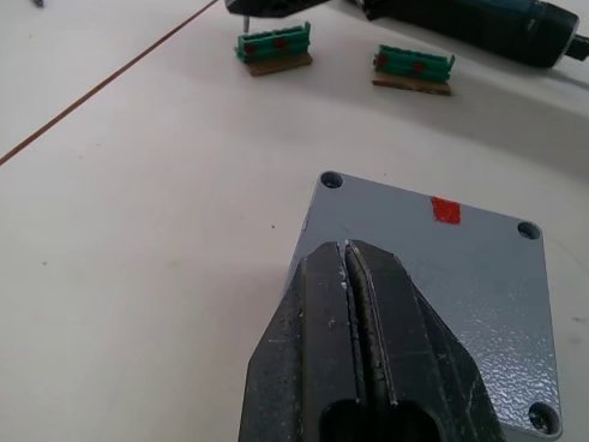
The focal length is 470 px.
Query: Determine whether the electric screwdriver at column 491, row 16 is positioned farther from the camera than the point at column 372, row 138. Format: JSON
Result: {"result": true}
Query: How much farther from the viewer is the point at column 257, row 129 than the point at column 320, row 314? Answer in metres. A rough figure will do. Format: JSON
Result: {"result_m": 0.19}
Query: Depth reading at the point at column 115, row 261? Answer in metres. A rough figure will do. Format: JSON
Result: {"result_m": 0.19}
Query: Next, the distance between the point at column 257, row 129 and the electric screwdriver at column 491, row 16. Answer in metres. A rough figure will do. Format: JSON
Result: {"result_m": 0.19}
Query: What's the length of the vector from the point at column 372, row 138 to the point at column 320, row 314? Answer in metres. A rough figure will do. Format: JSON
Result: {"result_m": 0.20}
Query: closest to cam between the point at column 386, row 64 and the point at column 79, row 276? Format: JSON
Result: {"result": "point at column 79, row 276"}
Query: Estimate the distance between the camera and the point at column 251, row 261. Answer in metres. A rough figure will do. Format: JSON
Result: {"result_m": 0.20}
